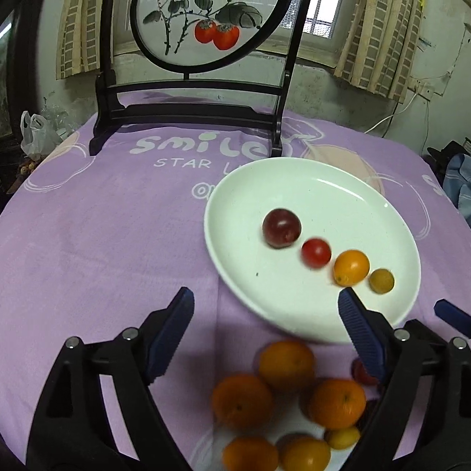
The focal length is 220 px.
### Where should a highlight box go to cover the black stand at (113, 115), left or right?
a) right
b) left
b) left

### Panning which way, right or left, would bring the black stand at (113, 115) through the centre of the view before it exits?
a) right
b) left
b) left

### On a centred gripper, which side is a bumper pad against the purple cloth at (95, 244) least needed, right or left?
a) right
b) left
a) right

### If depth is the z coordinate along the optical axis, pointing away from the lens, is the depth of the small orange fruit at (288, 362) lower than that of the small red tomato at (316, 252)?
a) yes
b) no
a) yes

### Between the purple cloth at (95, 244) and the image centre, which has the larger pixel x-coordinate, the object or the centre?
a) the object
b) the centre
b) the centre

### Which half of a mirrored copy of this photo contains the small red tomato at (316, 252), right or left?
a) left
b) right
a) left

